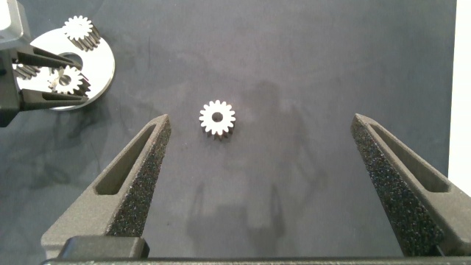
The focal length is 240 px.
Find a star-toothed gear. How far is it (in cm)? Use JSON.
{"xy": [69, 82], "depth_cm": 33.8}
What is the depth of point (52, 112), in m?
0.351
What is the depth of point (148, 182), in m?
0.096
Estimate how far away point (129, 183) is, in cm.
8.1
